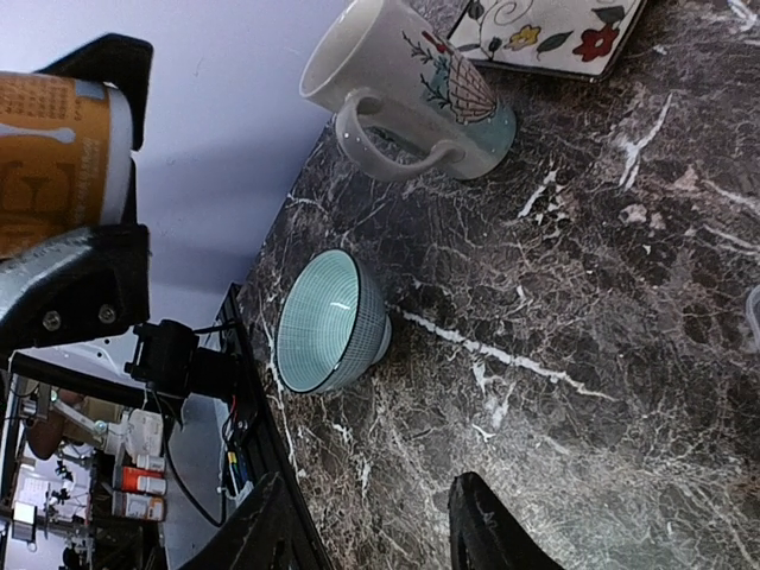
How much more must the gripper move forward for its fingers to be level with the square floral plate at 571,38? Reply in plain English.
For the fingertips to be even with the square floral plate at 571,38, the arm must advance 9.1 inches.

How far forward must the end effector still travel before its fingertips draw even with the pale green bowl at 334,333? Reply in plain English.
Along where the gripper points, the separation between its tips and the pale green bowl at 334,333 is 9.1 inches.

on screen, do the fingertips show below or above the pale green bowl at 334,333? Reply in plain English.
In the image, the fingertips are below the pale green bowl at 334,333.

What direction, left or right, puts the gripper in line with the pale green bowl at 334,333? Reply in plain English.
For alignment with the pale green bowl at 334,333, the direction of travel is left.

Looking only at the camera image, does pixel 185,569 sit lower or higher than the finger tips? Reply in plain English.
Pixel 185,569 is lower in the camera image.

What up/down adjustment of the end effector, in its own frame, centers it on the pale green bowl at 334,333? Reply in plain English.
The gripper's vertical error to the pale green bowl at 334,333, expressed in its own frame, is 3.8 inches down.

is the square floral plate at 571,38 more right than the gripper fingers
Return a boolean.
true

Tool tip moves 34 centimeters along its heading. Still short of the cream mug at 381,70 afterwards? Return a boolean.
false

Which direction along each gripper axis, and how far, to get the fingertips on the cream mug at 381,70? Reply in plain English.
The TCP reaches the cream mug at 381,70 after a tool-frame translation of 0.2 inches to the right, 4.2 inches up and 6.9 inches forward.

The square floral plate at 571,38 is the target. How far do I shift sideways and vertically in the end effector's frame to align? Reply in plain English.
The in-plane displacement from the gripper axis to the square floral plate at 571,38 amounts to 5.9 inches to the right and 5.9 inches up.

